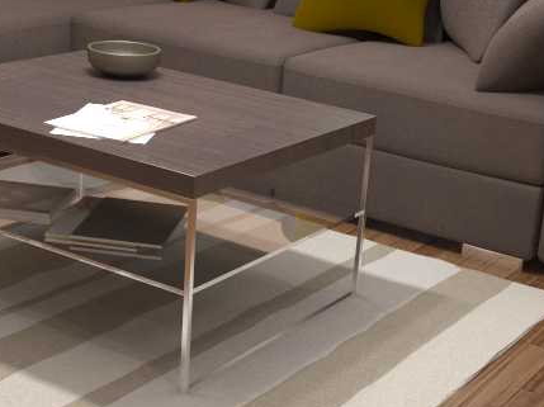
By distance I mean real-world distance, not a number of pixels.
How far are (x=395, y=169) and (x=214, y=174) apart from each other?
1.36m

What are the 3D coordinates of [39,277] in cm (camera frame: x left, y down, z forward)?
(68, 22, 334)

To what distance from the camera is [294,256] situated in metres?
3.66

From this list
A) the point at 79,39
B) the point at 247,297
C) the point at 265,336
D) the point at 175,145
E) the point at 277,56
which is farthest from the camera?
the point at 79,39

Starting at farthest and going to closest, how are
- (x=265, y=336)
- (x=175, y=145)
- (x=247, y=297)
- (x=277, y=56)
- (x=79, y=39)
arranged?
(x=79, y=39) → (x=277, y=56) → (x=247, y=297) → (x=265, y=336) → (x=175, y=145)

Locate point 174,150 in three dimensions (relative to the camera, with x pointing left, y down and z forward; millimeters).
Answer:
(234, -127, 2729)

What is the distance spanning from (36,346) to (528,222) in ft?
5.35

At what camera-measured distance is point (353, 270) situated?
11.8ft

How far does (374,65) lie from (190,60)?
28.2 inches

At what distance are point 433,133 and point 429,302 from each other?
64cm

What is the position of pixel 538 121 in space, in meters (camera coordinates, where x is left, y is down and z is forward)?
(-0.84, -0.26, 3.52)

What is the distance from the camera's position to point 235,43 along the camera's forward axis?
163 inches

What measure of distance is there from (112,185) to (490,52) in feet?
4.21

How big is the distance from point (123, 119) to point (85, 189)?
45 centimetres

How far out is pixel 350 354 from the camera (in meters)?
2.99

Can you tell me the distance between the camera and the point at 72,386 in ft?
8.91

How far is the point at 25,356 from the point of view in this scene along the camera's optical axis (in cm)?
284

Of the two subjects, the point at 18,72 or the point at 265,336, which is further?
the point at 18,72

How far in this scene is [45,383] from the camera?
8.91 feet

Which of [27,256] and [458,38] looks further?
[458,38]

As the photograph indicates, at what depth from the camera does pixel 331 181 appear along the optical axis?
158 inches

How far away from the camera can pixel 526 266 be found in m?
3.74

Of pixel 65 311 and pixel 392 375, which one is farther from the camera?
pixel 65 311
